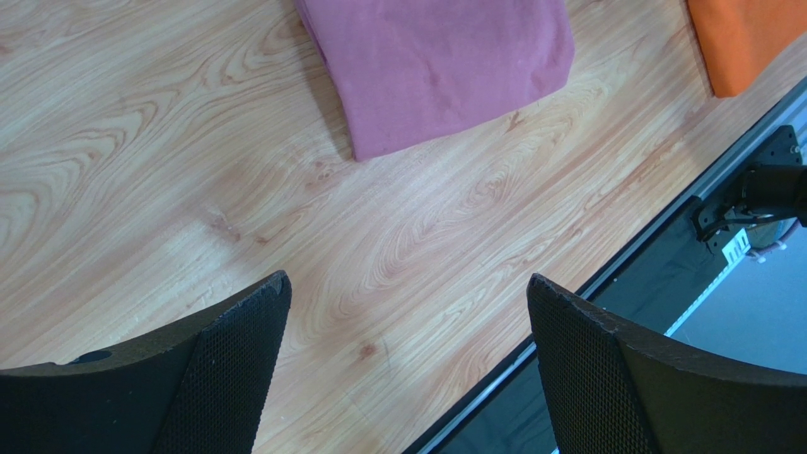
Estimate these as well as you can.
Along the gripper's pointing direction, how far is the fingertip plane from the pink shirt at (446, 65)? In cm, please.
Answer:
27.0 cm
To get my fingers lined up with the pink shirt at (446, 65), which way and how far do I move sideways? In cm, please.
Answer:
right by 3.2 cm
